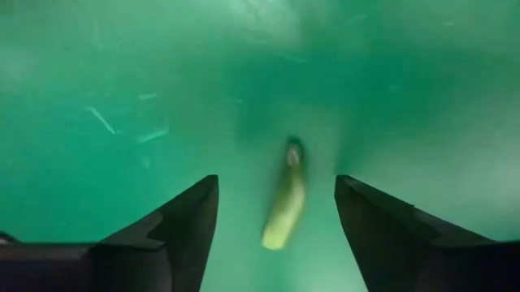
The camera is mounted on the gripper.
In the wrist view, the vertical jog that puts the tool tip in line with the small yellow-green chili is 1.4 centimetres down.
